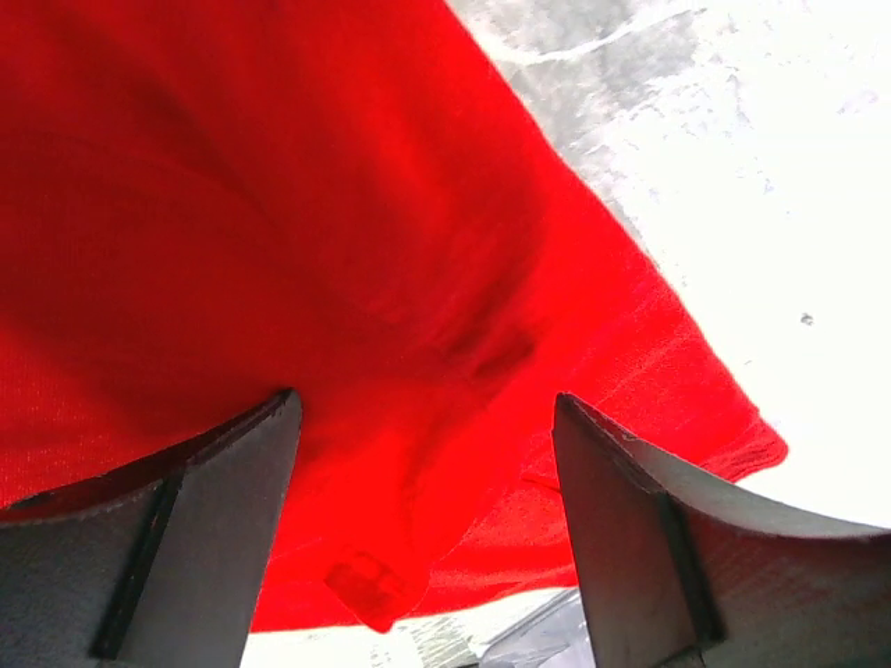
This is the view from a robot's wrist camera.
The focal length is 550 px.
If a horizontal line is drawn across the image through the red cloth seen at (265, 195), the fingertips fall below it.
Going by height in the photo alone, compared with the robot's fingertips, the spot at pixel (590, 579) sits lower.
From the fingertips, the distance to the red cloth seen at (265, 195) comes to 3 inches.
